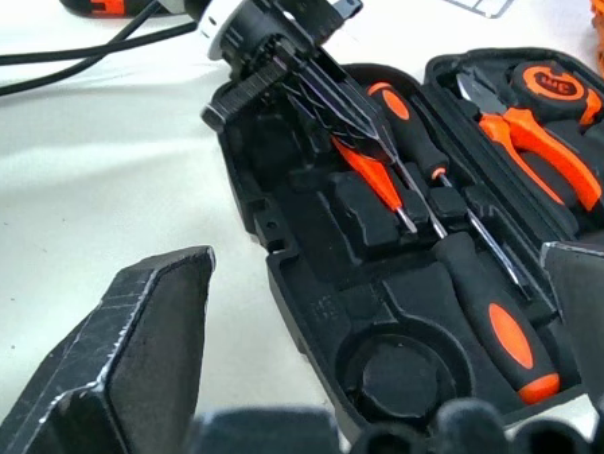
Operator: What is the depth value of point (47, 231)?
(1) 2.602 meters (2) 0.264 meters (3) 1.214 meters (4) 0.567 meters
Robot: 2
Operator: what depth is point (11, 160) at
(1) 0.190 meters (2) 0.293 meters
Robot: 2
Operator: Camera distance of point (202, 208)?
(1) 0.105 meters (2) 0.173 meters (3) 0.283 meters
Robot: 3
